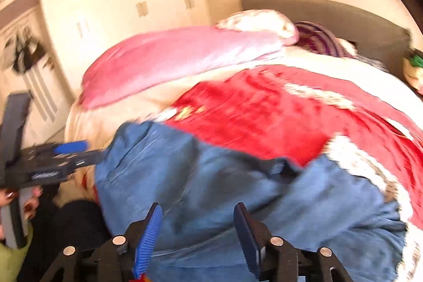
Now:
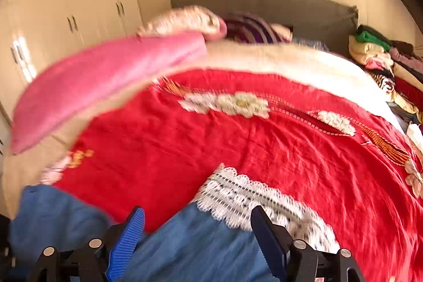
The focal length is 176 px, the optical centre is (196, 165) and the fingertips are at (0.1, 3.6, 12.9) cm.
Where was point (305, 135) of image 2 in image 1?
[382, 131]
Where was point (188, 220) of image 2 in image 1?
[323, 165]
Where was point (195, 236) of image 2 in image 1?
[333, 175]
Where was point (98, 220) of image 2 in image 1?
[233, 158]
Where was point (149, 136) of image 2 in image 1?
[268, 104]
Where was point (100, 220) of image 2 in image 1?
[235, 158]
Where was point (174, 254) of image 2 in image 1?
[322, 186]
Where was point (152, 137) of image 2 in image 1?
[272, 105]
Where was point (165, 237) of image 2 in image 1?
[314, 174]
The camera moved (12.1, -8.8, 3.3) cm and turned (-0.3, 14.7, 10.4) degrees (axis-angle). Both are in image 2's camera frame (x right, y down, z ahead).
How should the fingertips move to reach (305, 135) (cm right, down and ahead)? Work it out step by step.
In image 1: (382, 131)
Lens distortion: too large to triangulate
Depth: about 26.7 cm
Right of the camera: about 19.7 cm
Down from the camera: about -5.4 cm
From the fingertips = (right, down, depth) - fingertips = (19.7, -5.4, 26.7) - (0.1, 3.6, 12.9) = (19.6, -9.0, 13.8) cm
Between the fingers? no
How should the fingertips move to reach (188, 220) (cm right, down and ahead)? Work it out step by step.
In image 1: (323, 165)
Lens distortion: too large to triangulate
Depth: about 18.4 cm
Right of the camera: about -0.8 cm
Down from the camera: about 6.0 cm
From the fingertips = (right, down, depth) - fingertips = (-0.8, 6.0, 18.4) - (0.1, 3.6, 12.9) = (-0.9, 2.4, 5.5) cm
Between the fingers? no
